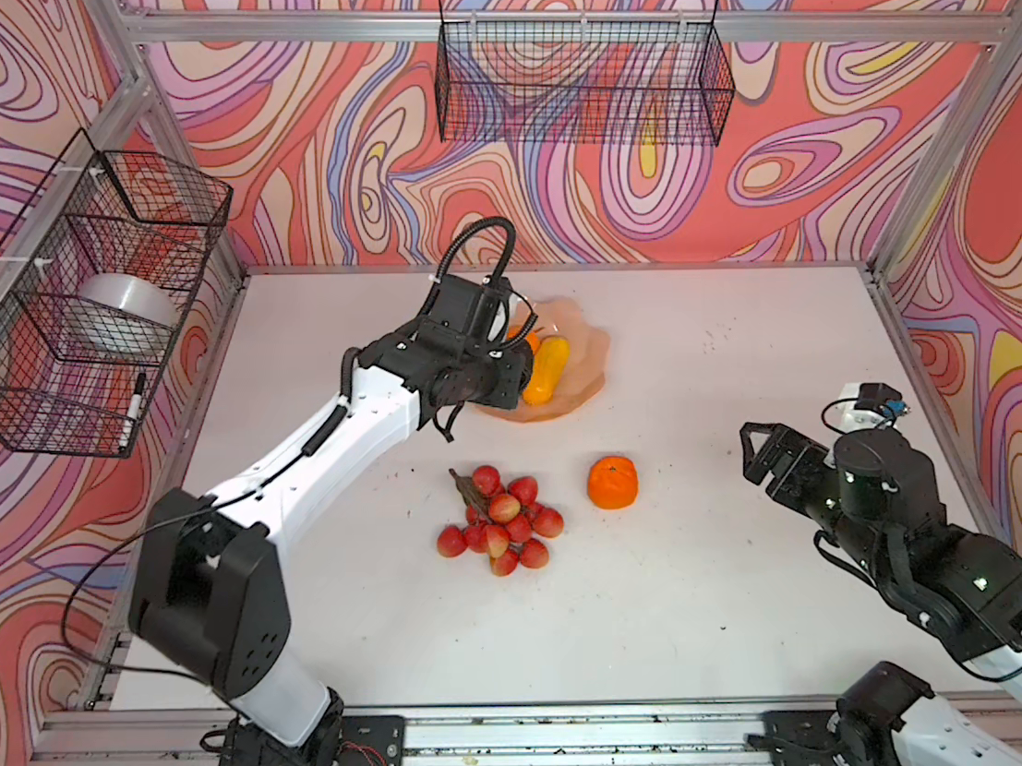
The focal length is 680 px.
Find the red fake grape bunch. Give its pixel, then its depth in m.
(505, 522), 0.864 m
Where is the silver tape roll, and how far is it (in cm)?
(118, 303), 75.4 cm
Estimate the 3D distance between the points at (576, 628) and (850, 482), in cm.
43.5
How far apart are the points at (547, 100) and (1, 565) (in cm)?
90.3
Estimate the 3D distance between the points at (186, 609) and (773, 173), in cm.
104.2
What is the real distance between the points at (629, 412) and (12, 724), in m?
0.831
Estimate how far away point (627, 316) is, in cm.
117.6
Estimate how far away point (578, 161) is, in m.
1.127
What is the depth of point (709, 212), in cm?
119.7
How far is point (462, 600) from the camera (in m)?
0.865
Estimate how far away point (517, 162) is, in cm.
113.0
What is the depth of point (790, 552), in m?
0.911
